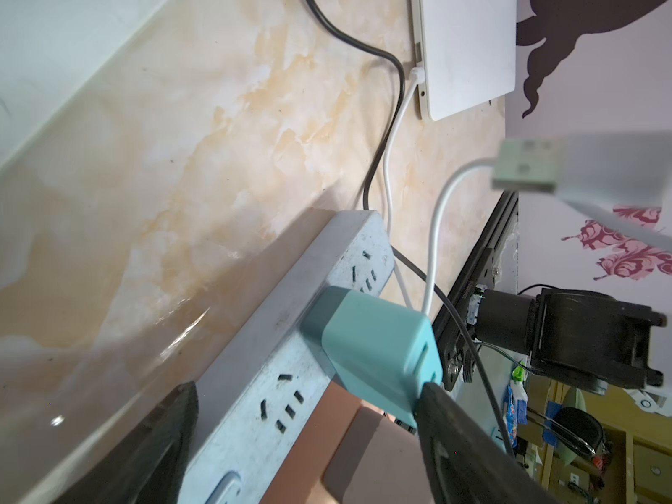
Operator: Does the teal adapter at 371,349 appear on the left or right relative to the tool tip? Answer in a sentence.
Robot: It's right for the teal adapter at 371,349.
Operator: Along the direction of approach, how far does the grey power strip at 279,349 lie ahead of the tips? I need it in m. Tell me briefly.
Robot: Around 0.021 m to go.
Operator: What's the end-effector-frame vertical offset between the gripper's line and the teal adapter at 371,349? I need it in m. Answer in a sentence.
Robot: The teal adapter at 371,349 is 0.011 m up.
